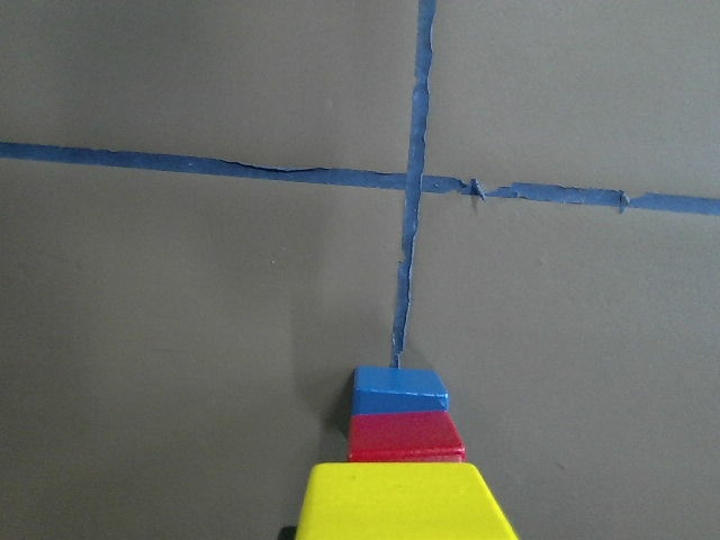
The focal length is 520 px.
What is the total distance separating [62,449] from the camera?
1.063ft

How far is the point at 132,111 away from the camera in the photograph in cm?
31.4

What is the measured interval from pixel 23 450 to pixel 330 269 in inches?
8.76

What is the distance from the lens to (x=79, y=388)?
0.32m

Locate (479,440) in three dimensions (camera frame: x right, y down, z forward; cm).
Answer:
(7.4, 10.4, 32.4)

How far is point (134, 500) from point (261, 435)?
90 millimetres

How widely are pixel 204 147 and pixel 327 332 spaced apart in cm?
13.4

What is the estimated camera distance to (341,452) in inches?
12.75

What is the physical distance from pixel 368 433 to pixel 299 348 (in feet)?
0.30

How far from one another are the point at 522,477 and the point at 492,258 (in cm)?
13.8

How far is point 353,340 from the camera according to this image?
320 mm

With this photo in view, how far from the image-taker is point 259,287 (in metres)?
0.32

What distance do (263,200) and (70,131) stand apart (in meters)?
0.12

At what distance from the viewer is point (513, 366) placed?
0.32 meters

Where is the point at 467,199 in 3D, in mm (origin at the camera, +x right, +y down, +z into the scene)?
(65, -44, 316)

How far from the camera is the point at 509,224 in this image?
317mm

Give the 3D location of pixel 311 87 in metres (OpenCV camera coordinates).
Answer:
(-0.030, -0.111, 0.313)

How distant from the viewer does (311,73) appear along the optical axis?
313mm
